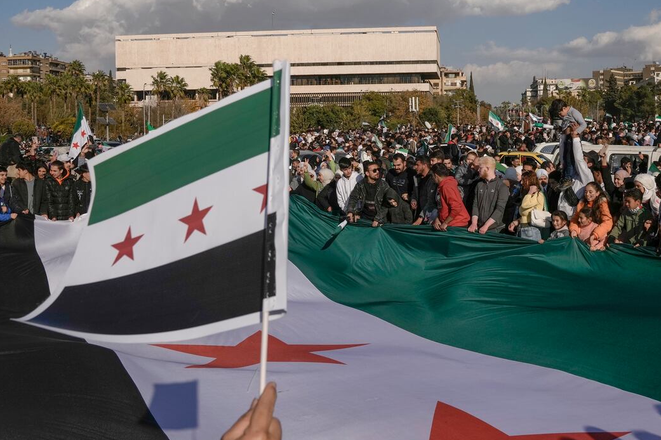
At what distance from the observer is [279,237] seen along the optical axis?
248 cm

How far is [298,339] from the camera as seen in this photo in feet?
20.6

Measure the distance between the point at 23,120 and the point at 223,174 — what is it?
77.4 meters

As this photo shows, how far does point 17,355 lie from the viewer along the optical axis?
452 centimetres

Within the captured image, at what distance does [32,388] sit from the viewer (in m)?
4.16

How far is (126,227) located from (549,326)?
4.21 m

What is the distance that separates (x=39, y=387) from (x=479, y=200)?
593 cm

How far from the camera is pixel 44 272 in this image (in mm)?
7524

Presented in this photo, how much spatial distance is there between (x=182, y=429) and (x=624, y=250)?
4.35 meters

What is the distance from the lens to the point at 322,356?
19.0 feet

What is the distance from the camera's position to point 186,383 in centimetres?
496

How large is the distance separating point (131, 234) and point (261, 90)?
726 mm

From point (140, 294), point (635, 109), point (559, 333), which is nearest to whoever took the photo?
point (140, 294)

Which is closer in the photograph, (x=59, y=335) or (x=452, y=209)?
(x=59, y=335)

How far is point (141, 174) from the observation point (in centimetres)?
293

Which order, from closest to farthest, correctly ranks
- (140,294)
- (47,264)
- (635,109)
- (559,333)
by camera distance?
(140,294) → (559,333) → (47,264) → (635,109)

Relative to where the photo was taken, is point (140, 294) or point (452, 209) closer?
point (140, 294)

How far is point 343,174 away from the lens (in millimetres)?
11655

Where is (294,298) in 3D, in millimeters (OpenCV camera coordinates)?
(-331, 745, 7461)

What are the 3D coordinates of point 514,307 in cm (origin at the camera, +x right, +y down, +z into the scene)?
(157, 75, 664)

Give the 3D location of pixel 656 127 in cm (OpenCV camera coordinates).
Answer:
(1529, -434, 3592)

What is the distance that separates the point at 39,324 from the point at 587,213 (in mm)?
6223

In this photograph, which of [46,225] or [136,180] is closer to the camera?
[136,180]
